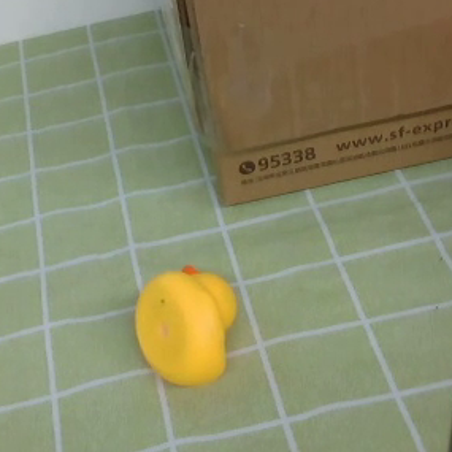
Not the length, the width: how wide is the yellow rubber duck? Tell me briefly.
1.7 inches wide.
